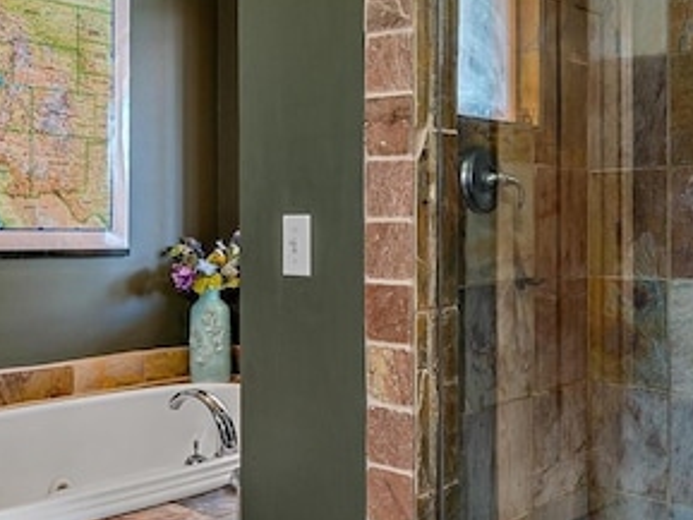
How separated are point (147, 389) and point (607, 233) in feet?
6.25

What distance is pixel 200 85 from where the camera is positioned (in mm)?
3397

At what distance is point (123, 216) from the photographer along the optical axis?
10.4 ft

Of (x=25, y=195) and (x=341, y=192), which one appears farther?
(x=25, y=195)

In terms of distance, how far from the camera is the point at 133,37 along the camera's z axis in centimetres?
317

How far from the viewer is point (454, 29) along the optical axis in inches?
57.5

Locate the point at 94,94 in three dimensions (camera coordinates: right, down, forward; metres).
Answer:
(-0.92, -0.61, 3.05)

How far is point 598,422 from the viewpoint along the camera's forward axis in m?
1.80

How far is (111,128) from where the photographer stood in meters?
3.11

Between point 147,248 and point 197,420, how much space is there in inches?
27.2

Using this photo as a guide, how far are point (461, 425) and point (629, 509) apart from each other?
54 cm

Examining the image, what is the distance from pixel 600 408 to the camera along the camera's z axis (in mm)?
1815

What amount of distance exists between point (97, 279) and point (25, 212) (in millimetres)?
381

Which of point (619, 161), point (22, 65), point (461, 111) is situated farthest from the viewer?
point (22, 65)

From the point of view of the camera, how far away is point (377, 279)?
1439 millimetres

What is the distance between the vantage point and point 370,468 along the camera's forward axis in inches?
57.6

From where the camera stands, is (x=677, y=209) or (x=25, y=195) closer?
(x=677, y=209)

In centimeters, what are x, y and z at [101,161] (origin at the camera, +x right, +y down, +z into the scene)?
(-90, -36, 308)

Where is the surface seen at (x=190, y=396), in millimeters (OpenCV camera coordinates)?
(-521, 453, 2814)

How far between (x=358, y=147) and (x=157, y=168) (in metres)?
1.98

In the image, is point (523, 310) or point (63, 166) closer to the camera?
point (523, 310)

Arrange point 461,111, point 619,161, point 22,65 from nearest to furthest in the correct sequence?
point 461,111
point 619,161
point 22,65

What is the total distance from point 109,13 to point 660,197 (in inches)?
85.0
